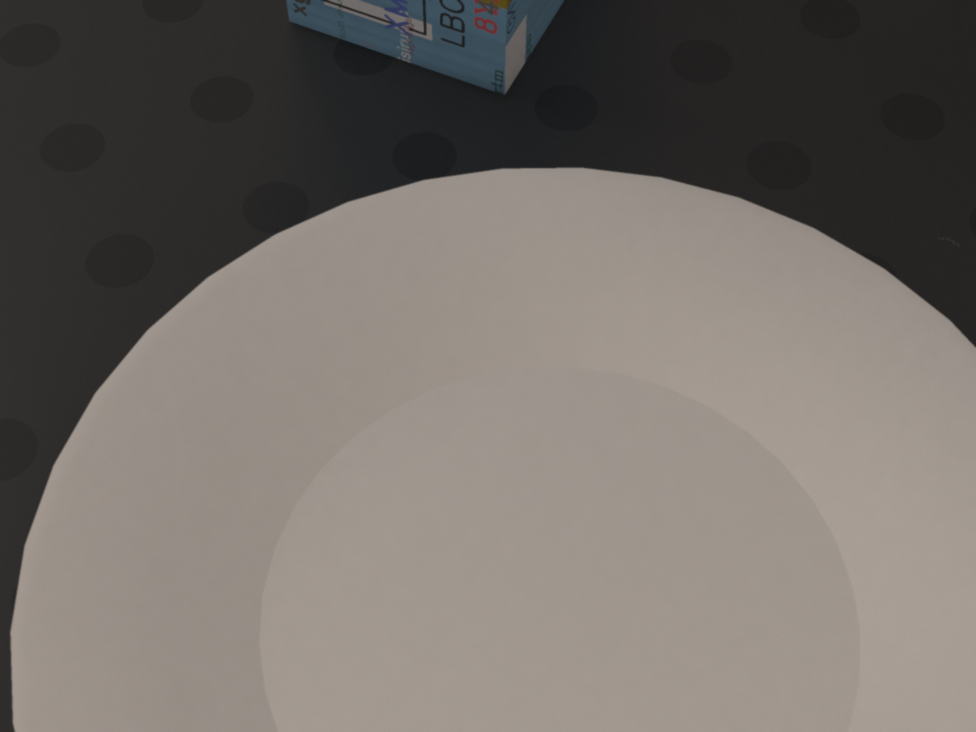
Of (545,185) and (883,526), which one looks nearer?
(883,526)

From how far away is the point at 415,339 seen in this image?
364 mm

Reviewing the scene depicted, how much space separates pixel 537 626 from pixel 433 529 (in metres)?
0.03

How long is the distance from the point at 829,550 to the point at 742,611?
0.03 m

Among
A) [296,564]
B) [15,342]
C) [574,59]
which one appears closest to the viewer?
[296,564]

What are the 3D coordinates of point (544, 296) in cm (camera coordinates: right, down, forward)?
(1.3, -1.6, 36.9)

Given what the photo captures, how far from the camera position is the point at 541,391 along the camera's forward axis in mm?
361

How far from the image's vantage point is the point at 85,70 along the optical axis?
1.388ft

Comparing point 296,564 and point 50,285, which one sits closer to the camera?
point 296,564

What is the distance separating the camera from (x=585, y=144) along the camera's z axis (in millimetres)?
409

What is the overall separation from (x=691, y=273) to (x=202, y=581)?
13.3 cm

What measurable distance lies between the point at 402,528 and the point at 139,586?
0.06 meters

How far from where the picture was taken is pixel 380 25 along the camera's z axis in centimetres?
41.8

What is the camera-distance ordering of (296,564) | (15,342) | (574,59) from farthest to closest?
1. (574,59)
2. (15,342)
3. (296,564)

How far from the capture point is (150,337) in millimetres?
349

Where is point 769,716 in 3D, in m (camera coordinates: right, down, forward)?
(0.057, 0.071, 0.317)

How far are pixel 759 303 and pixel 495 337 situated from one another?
6.2 centimetres

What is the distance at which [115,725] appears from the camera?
304 mm

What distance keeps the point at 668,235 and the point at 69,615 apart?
0.529 feet

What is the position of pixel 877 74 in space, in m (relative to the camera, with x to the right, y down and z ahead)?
(0.106, -0.079, 0.424)

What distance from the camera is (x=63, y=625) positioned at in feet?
1.02

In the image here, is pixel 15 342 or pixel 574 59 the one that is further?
pixel 574 59

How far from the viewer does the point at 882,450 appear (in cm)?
34.5
